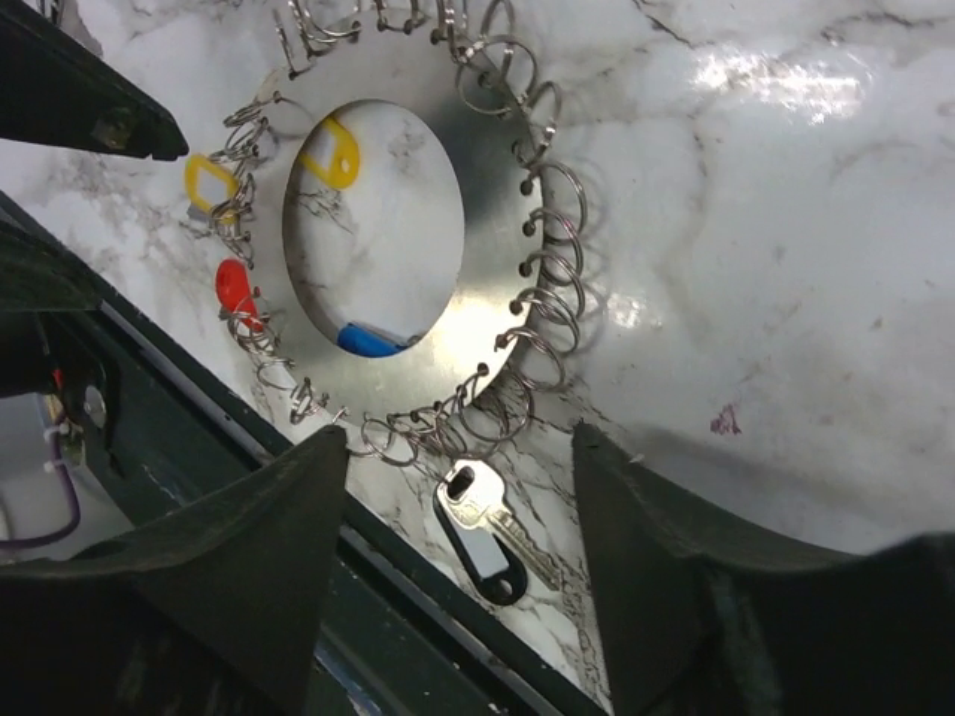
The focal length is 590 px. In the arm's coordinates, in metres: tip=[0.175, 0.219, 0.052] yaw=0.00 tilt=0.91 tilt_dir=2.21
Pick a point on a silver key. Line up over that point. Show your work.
Silver key: at (472, 488)
Going straight down, the gripper lands at: (543, 404)
Gap right in the image: about -0.028 m
Gap up in the image: about -0.034 m
Image right, in the arm's axes = (cos(yaw), sin(yaw)) = (cos(0.00), sin(0.00)) = (1.000, 0.000)
Image up, in the arm's axes = (-sin(yaw), cos(yaw)) = (0.000, 1.000)
Move = gap right * image right + gap up * image up = -0.028 * (1.000, 0.000) + (-0.034) * (0.000, 1.000) = (-0.028, -0.034) m
Target = tip + move = (0.175, 0.219) + (-0.028, -0.034) = (0.147, 0.185) m
Length of the move = sqrt((-0.028)^2 + (-0.034)^2) = 0.044 m
Lined up to begin with (within 0.02 m)? 0.044 >= 0.02, so no
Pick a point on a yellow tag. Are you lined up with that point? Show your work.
Yellow tag: at (339, 172)
Going straight down, the gripper lands at: (543, 404)
Gap right in the image: about -0.085 m
Gap up in the image: about 0.076 m
Image right, in the arm's axes = (cos(yaw), sin(yaw)) = (cos(0.00), sin(0.00)) = (1.000, 0.000)
Image up, in the arm's axes = (-sin(yaw), cos(yaw)) = (0.000, 1.000)
Move = gap right * image right + gap up * image up = -0.085 * (1.000, 0.000) + 0.076 * (0.000, 1.000) = (-0.085, 0.076) m
Target = tip + move = (0.175, 0.219) + (-0.085, 0.076) = (0.090, 0.295) m
Length of the move = sqrt((-0.085)^2 + 0.076^2) = 0.114 m
Lined up (within 0.02 m)? 0.114 >= 0.02, so no
